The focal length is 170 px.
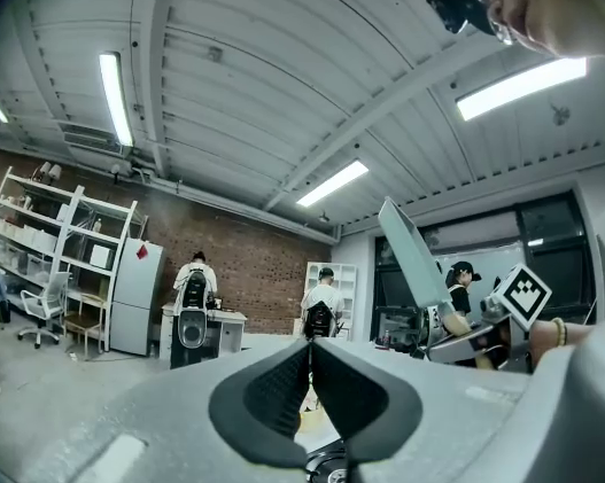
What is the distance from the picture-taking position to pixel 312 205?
3.60m

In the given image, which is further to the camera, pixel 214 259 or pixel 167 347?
pixel 214 259

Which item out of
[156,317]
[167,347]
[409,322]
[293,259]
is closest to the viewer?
[167,347]

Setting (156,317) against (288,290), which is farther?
(288,290)

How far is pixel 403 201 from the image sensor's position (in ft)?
9.46

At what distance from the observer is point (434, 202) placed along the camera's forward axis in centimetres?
250.0

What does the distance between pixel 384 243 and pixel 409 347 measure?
7.416ft

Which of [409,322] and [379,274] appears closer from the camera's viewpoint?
[409,322]

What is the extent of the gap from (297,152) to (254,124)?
664 mm

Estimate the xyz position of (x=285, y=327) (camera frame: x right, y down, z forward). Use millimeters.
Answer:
(-399, 1906, 3578)

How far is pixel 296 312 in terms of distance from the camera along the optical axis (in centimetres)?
380.5

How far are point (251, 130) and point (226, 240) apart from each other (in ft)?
6.86

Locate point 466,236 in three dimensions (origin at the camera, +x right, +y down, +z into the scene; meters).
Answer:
(2.886, -0.124, 2.338)

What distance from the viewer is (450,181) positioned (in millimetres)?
2109

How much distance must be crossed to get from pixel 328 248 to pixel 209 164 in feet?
11.09

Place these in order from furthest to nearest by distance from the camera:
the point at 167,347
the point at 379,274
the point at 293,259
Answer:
1. the point at 293,259
2. the point at 379,274
3. the point at 167,347

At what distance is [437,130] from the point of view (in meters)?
1.45

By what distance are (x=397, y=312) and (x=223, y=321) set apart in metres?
3.19

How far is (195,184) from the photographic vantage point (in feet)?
10.48

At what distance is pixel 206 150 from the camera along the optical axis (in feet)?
7.61

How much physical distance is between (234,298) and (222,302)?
248 mm

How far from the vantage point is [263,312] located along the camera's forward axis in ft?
11.13

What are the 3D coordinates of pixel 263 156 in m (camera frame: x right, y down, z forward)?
(-0.574, -1.239, 2.392)
